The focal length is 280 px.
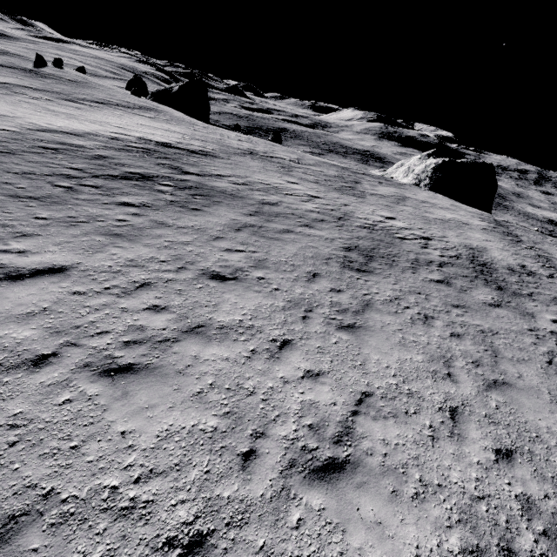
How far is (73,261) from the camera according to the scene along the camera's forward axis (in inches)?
305

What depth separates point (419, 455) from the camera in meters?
5.25

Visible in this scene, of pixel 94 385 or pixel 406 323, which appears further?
pixel 406 323

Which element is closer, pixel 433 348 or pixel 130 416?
pixel 130 416

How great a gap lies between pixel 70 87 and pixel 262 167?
31.3m

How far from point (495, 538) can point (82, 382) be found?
7.26m

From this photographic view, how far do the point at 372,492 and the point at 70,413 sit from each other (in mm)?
5044

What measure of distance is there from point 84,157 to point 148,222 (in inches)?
333

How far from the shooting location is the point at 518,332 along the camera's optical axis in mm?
10391

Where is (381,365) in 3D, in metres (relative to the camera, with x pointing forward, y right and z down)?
(7.13, 2.64, 2.22)

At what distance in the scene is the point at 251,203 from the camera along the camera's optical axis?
1559 centimetres

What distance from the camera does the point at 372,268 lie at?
12.2 m

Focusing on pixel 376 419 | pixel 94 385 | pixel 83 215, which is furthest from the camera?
pixel 83 215

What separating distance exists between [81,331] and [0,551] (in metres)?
3.51

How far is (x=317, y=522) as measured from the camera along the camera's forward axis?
400 cm

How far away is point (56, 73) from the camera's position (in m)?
41.3

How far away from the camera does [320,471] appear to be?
4.61 m

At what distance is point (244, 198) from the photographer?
15.9 metres

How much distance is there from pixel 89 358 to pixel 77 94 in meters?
41.0

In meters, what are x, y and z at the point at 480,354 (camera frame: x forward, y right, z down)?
(8.57, 6.23, 2.34)

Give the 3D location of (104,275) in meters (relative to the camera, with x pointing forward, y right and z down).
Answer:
(7.54, -4.70, -0.08)

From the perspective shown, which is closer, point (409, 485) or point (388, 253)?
point (409, 485)

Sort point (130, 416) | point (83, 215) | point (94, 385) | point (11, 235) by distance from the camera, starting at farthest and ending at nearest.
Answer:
1. point (83, 215)
2. point (11, 235)
3. point (94, 385)
4. point (130, 416)
